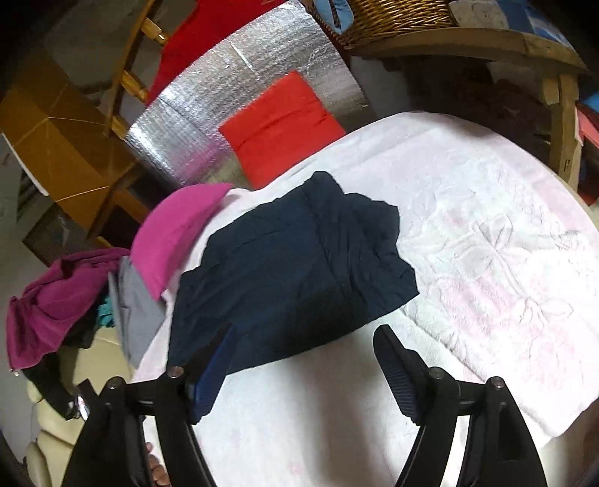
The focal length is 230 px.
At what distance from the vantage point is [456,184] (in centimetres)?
31.1

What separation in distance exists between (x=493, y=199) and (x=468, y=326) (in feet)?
0.684

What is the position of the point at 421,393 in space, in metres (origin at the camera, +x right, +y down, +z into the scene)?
(0.042, 0.046, 0.063)

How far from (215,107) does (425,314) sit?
953mm

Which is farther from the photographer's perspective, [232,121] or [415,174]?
[232,121]

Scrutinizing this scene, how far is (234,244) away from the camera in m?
0.451

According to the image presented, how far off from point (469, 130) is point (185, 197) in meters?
0.784

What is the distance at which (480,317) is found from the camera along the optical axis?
0.192 m

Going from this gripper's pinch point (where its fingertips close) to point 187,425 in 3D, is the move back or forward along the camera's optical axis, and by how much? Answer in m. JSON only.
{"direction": "back", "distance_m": 0.080}

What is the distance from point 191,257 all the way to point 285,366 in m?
0.475

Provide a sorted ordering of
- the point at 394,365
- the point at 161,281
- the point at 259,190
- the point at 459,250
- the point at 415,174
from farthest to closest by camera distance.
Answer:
1. the point at 259,190
2. the point at 161,281
3. the point at 415,174
4. the point at 459,250
5. the point at 394,365

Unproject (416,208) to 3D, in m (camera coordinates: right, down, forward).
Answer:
(0.188, -0.089, 0.339)

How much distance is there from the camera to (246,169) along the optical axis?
0.783m

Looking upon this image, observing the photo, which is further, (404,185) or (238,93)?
(238,93)

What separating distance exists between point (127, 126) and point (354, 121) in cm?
104.0

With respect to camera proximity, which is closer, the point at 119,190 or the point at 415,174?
the point at 415,174

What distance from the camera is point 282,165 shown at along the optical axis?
693 millimetres

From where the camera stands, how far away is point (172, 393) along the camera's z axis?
0.200 ft

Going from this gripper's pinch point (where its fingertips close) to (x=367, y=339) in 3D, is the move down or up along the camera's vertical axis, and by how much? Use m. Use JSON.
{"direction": "down", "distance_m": 0.058}

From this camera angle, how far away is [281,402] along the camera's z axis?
270mm

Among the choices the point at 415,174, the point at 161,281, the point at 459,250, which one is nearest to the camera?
the point at 459,250

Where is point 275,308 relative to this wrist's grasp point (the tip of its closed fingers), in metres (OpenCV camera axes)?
(-0.040, 0.029, 0.194)

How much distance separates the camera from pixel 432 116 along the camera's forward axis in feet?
1.480

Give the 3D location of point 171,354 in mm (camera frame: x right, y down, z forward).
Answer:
(-263, 183, 381)

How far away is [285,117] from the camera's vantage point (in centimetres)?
67.2

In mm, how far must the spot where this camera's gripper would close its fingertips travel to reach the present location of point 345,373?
166

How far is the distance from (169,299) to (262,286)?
1.649ft
